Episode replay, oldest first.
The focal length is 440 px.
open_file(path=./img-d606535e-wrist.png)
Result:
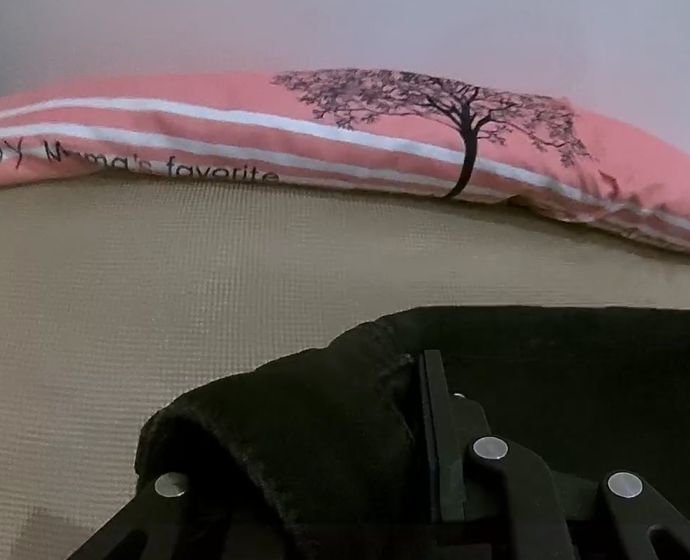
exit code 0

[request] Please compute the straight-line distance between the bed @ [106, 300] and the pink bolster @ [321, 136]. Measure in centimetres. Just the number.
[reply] 16.5
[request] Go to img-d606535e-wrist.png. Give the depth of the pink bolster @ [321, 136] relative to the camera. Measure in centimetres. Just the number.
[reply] 27.0
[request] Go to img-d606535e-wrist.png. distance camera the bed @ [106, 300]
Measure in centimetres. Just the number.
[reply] 22.4
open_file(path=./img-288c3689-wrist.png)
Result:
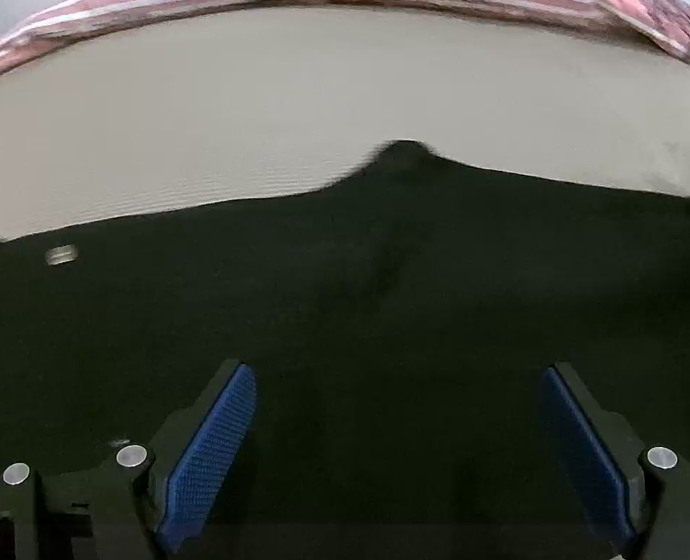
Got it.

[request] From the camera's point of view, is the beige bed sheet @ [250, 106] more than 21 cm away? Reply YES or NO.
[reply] YES.
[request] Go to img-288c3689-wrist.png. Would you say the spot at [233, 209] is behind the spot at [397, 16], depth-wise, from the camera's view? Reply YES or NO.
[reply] NO.
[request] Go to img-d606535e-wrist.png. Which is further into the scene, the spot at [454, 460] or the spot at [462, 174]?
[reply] spot at [462, 174]
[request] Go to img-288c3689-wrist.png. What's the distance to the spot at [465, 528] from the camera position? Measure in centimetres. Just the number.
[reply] 14.7
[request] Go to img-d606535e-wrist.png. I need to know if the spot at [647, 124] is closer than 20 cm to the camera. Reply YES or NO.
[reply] NO.
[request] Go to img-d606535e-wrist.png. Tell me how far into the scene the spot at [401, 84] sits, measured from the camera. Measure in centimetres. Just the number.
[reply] 31.0
